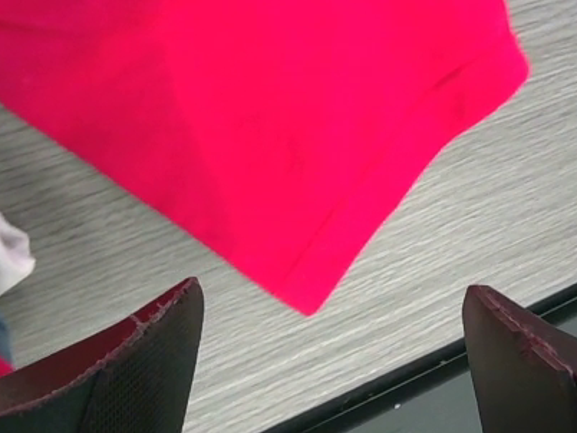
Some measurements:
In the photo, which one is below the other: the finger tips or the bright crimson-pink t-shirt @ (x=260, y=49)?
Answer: The finger tips appear below the bright crimson-pink t-shirt @ (x=260, y=49) in the photo.
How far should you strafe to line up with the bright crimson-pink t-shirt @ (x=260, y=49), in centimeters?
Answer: 2.9 cm to the left to line up with the bright crimson-pink t-shirt @ (x=260, y=49).
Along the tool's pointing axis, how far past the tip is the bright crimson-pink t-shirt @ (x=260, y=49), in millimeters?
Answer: 103 mm or so.
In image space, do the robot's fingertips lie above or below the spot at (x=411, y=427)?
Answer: In the photo, the robot's fingertips are above the spot at (x=411, y=427).
